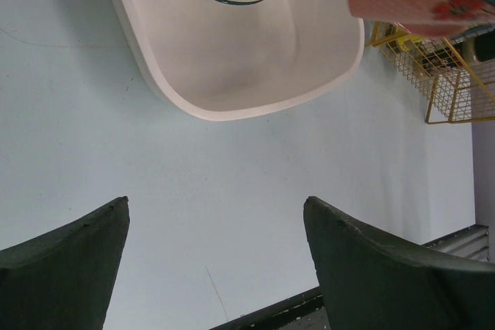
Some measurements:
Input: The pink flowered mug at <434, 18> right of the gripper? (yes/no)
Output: yes
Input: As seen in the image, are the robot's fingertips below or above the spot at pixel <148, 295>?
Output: above
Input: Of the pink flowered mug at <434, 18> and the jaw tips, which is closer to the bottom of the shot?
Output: the jaw tips
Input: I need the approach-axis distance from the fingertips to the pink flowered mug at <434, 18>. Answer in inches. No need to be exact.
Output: 5 inches
